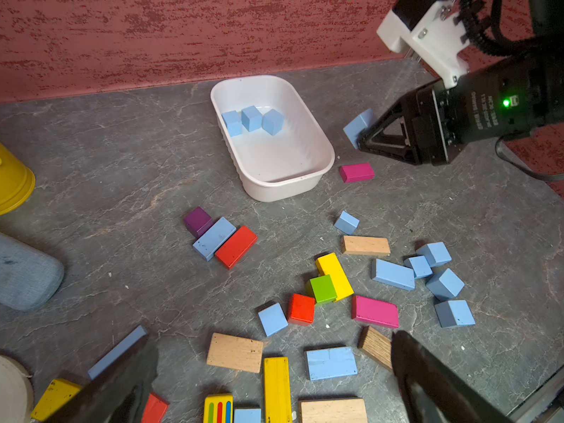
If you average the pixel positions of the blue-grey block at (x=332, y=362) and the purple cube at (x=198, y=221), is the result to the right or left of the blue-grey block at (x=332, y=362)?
Left.
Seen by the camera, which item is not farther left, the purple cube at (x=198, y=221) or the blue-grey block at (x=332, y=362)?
The blue-grey block.
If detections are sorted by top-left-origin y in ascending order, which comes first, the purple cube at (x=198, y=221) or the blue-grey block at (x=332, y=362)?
The purple cube.
